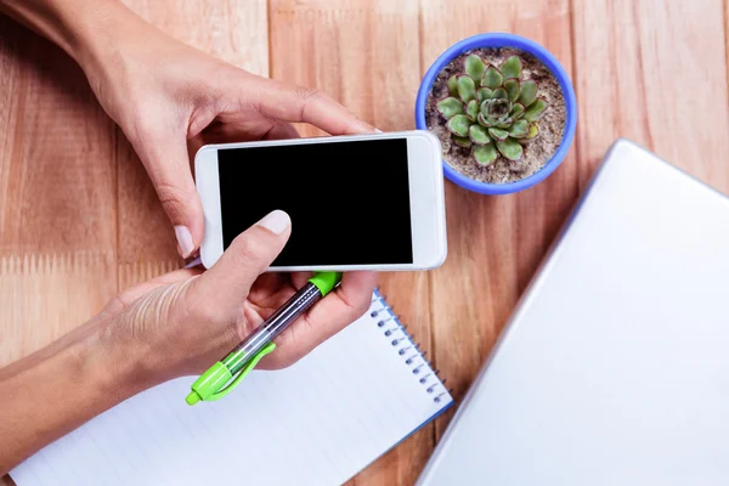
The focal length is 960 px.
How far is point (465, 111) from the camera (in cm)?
56.0
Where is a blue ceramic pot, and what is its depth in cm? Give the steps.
Pixel: (526, 49)
Opposite edges: (474, 35), (535, 184)
Span in the image = sqrt((535 - 474)^2 + (184 - 35)^2) = 161 px
Actual span: about 9.4 cm
Depth = focal length * actual span / span in the image = 960 * 9.4 / 161 = 56.0 cm
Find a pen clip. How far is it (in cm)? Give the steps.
Pixel: (243, 372)
Opposite edges: (205, 400), (273, 343)
Span in the image = sqrt((273 - 205)^2 + (400 - 343)^2) = 89 px
Actual span: about 5.0 cm
Depth = focal length * actual span / span in the image = 960 * 5.0 / 89 = 53.9 cm
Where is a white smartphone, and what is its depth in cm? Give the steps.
Pixel: (331, 198)
Opposite edges: (197, 188), (442, 208)
Span in the image = sqrt((442 - 197)^2 + (208 - 188)^2) = 246 px
Actual span: about 13.9 cm
Depth = focal length * actual span / span in the image = 960 * 13.9 / 246 = 54.2 cm
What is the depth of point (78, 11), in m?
0.587
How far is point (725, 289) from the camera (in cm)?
54.2
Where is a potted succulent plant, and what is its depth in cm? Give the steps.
Pixel: (498, 112)
Opposite edges: (459, 43), (536, 182)
Span in the image = sqrt((536 - 459)^2 + (182 - 43)^2) = 159 px
Actual span: about 9.4 cm
Depth = focal length * actual span / span in the image = 960 * 9.4 / 159 = 56.8 cm
